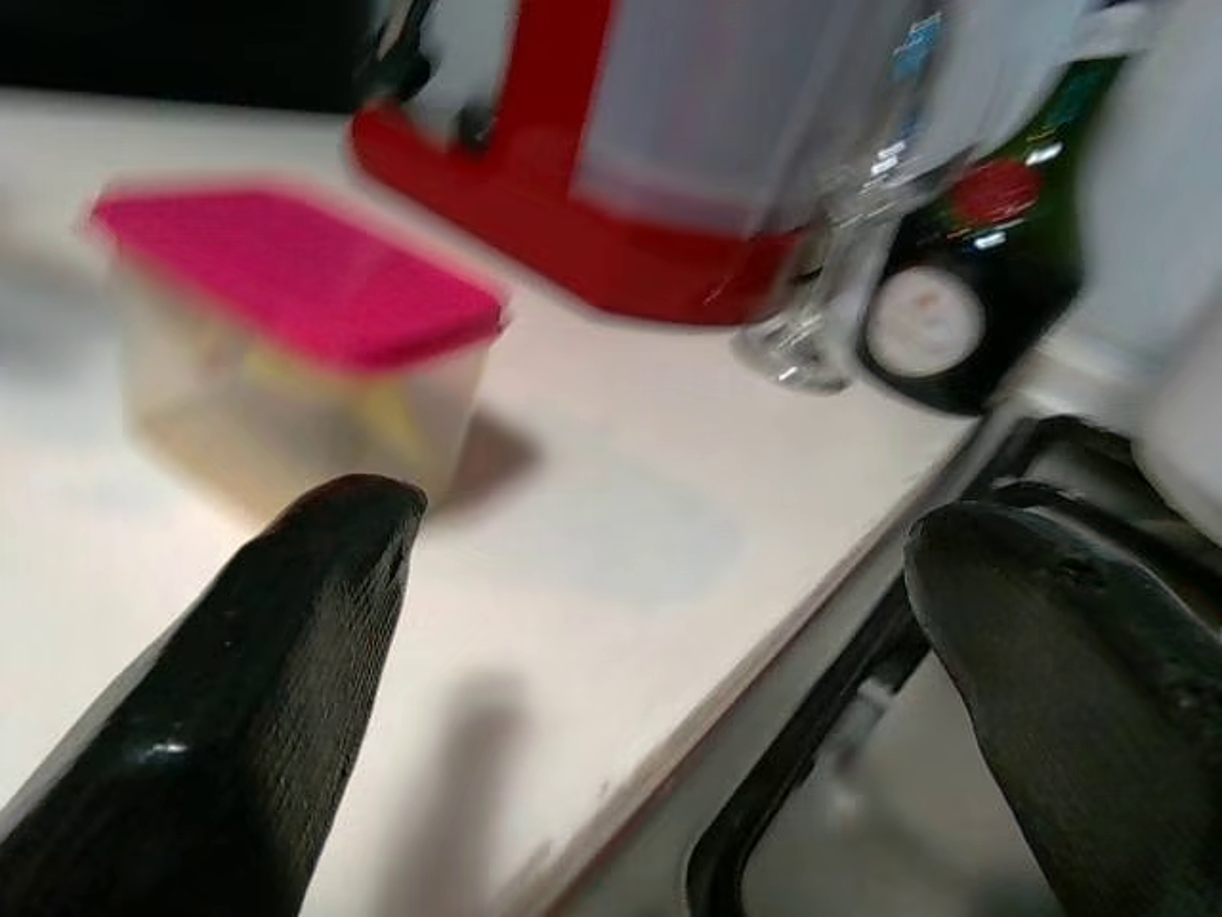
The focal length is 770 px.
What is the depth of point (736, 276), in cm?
41.5
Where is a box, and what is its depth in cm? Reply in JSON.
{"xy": [285, 344], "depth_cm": 17.0}
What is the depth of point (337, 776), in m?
0.08
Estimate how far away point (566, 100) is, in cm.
37.5
